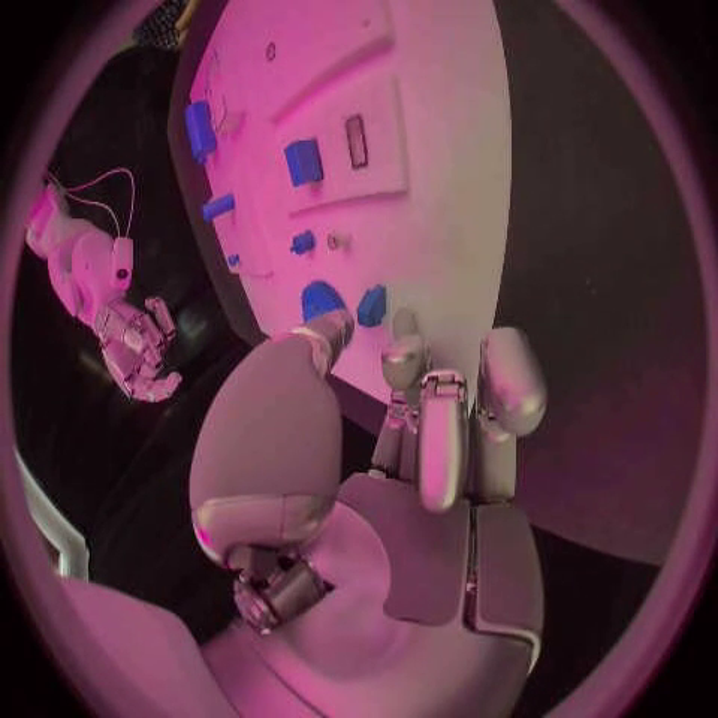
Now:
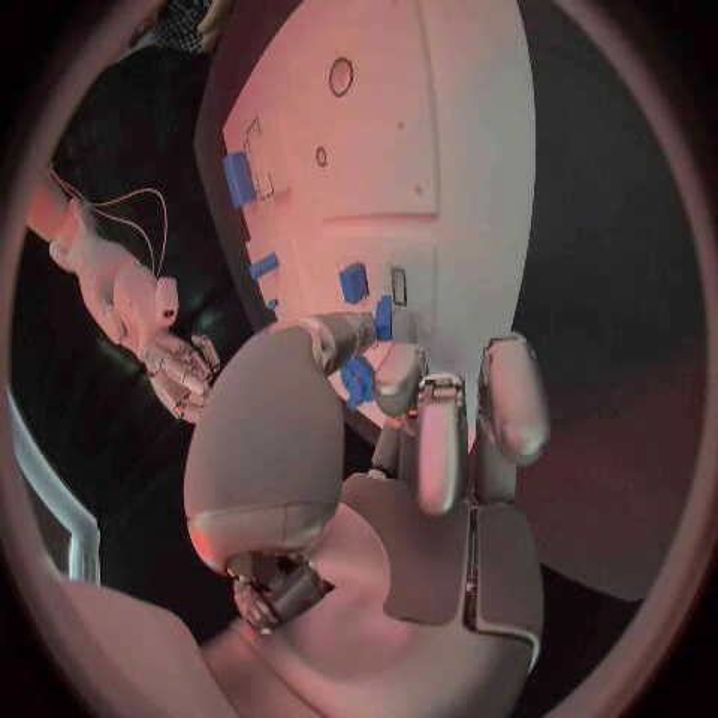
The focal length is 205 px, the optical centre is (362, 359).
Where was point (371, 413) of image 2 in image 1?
[346, 372]
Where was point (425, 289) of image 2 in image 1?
[387, 134]
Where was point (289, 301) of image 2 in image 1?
[248, 248]
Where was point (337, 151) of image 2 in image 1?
[286, 40]
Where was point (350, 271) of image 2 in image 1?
[297, 145]
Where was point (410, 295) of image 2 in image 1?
[370, 151]
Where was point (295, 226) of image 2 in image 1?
[249, 150]
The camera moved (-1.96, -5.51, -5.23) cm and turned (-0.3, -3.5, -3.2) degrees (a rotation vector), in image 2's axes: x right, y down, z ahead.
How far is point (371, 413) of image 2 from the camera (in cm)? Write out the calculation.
Match in image 1: (346, 372)
Lens distortion: too large to triangulate
Depth by eye ≈ 30.7 cm
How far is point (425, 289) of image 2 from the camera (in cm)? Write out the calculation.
Match in image 1: (387, 134)
Lens distortion: too large to triangulate
Depth by eye ≈ 13.2 cm
